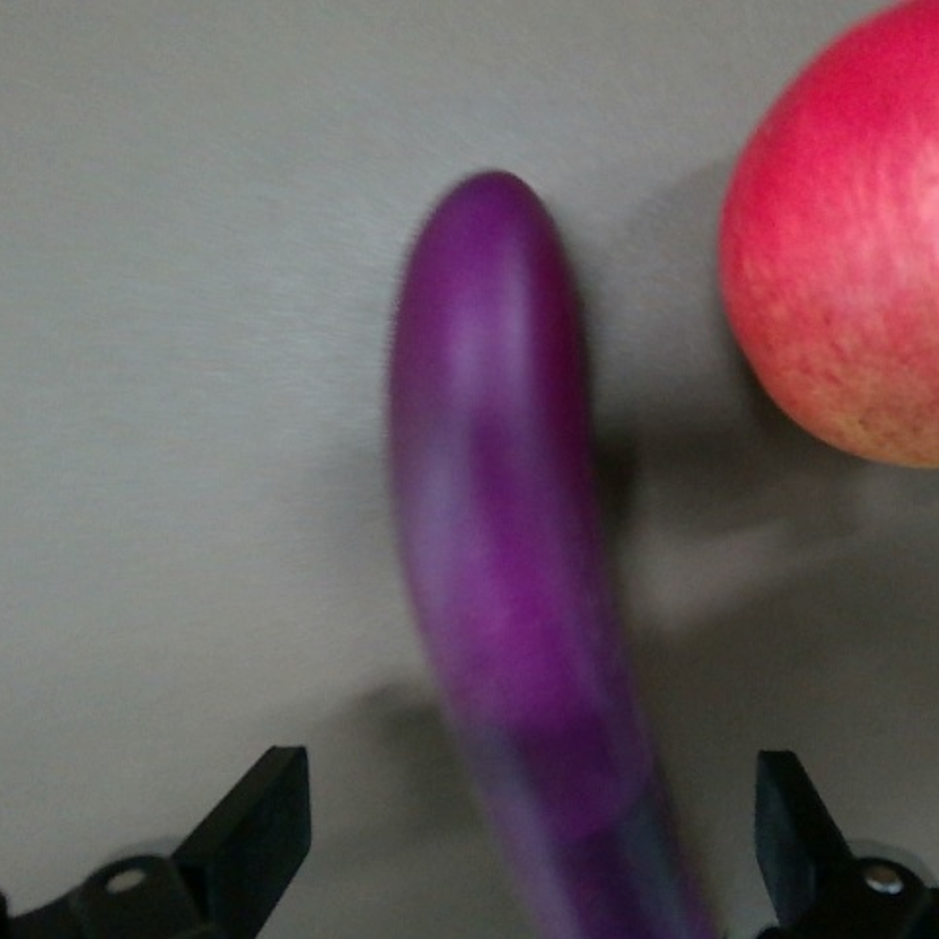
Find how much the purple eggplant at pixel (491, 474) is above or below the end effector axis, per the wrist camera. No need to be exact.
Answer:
up 65 millimetres
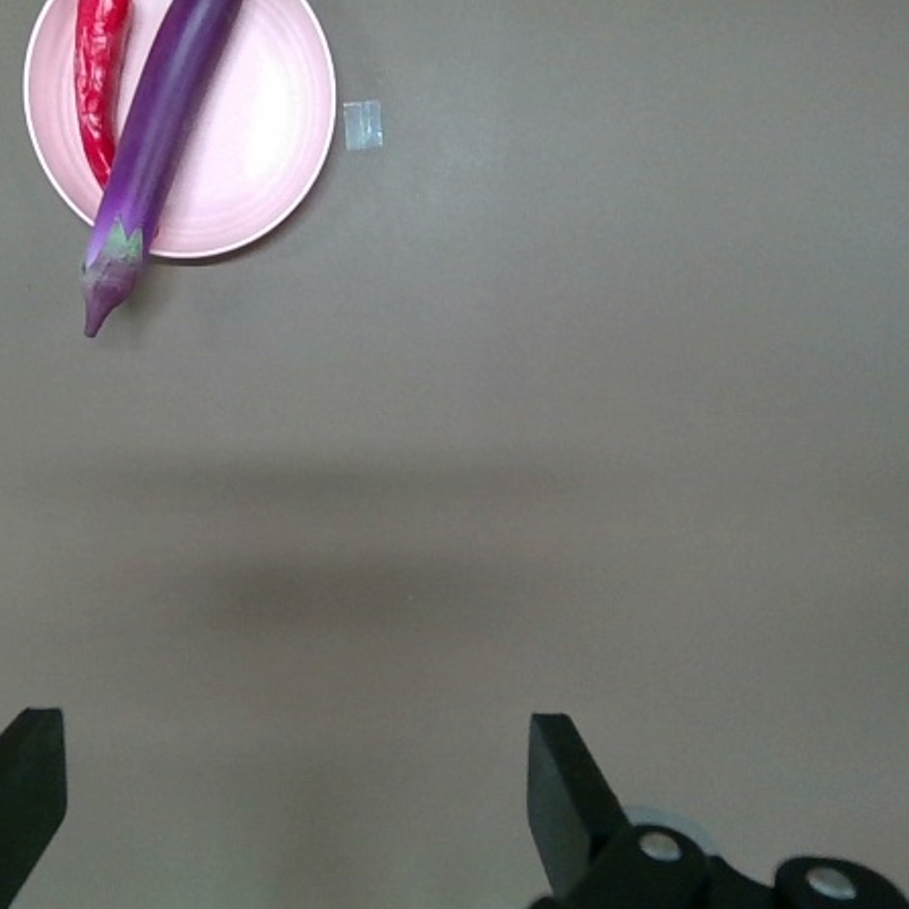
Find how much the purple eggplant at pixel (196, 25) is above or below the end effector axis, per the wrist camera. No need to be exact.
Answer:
up 281 millimetres
